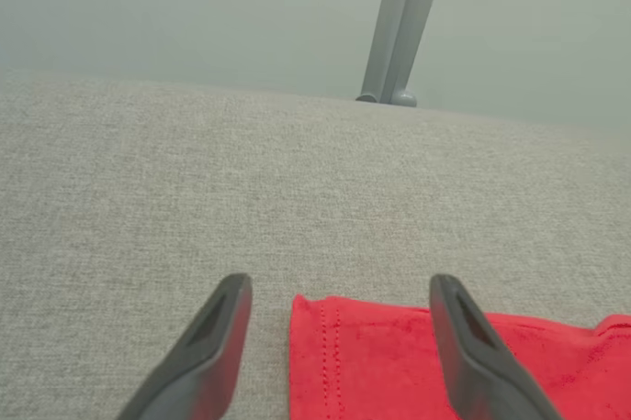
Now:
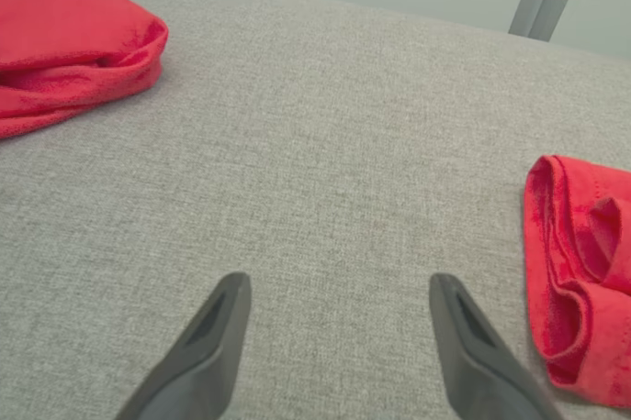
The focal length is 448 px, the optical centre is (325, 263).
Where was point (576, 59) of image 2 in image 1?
[438, 150]
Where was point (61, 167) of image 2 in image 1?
out of view
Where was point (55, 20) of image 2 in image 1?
out of view
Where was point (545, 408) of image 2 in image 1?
on the gripper
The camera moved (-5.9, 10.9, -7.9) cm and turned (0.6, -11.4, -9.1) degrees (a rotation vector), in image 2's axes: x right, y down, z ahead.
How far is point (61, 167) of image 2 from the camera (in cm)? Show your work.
In image 1: out of view, so can't triangulate
Depth ≈ 18.8 cm
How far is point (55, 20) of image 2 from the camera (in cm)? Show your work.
In image 1: out of view, so can't triangulate
Depth ≈ 20.9 cm
